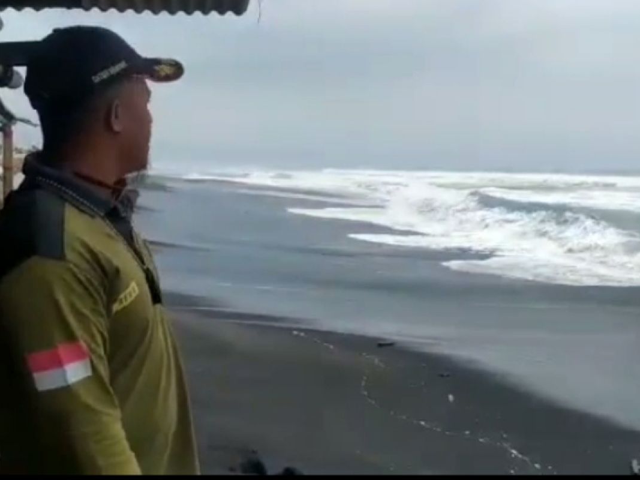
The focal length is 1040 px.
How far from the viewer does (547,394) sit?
9651 millimetres

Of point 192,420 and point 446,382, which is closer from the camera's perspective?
point 192,420

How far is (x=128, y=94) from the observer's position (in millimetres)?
1960

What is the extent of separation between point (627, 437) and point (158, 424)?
7.19m

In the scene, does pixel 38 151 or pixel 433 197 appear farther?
pixel 433 197

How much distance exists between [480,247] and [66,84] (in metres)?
23.0

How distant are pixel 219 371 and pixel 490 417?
2714mm

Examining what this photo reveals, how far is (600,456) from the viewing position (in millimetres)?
7889

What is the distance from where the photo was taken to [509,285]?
17.2 metres

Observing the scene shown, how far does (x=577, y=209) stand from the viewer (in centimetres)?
3183

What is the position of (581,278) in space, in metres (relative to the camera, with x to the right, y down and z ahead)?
(4.65, 0.69, 18.48)

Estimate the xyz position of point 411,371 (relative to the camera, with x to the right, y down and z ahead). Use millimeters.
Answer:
(910, 1299, 10289)

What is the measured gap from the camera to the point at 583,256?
22.7 meters

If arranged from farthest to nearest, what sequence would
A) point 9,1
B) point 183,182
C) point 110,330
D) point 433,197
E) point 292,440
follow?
point 183,182, point 433,197, point 292,440, point 9,1, point 110,330

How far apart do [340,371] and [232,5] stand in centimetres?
646

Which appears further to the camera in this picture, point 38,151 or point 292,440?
point 292,440

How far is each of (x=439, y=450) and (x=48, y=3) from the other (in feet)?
15.9

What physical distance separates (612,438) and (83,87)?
7291 millimetres

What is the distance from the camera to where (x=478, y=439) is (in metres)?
8.00

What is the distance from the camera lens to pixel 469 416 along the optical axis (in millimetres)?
8800

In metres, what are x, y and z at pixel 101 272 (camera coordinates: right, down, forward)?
(-0.37, 0.06, 1.77)

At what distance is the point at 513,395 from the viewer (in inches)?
378

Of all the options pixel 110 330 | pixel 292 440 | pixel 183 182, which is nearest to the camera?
pixel 110 330
